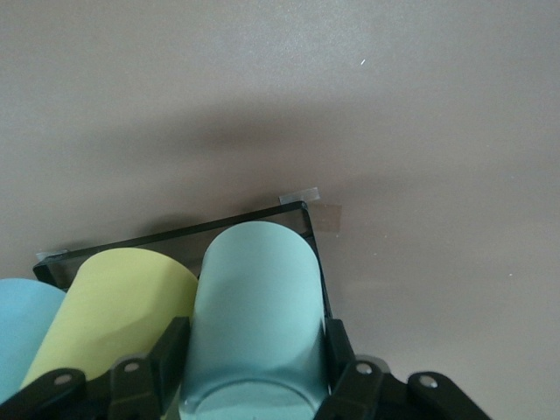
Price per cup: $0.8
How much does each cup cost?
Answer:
Each cup costs $0.8.
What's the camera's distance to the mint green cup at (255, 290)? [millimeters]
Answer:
about 142 mm
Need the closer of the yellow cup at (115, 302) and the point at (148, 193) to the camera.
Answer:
the yellow cup at (115, 302)
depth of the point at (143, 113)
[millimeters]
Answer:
about 237 mm
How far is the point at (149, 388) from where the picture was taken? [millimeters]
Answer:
about 102 mm
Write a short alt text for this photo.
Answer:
Pastel cups near a black gripper
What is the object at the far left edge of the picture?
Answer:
It is a light blue cup-like object, only partly in view.
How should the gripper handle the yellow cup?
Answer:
Grip it gently by the sides.
